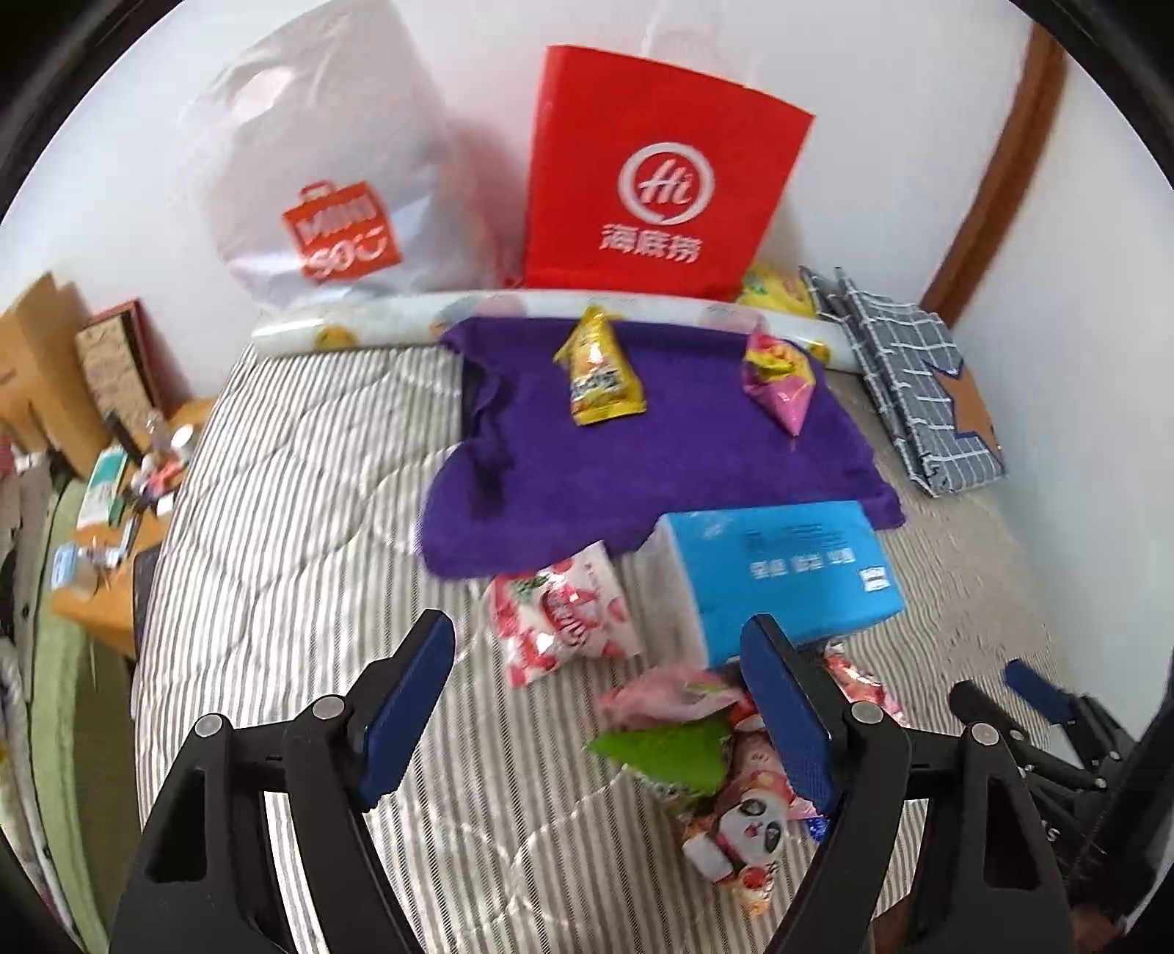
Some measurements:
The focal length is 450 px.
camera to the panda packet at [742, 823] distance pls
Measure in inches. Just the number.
6.2
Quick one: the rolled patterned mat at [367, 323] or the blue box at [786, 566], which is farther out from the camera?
rolled patterned mat
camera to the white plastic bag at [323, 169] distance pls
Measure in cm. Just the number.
21.9
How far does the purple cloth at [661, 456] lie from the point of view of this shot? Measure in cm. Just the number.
33.8
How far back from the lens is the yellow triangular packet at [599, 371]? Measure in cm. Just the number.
32.3
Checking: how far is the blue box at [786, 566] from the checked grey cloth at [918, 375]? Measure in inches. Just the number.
17.3
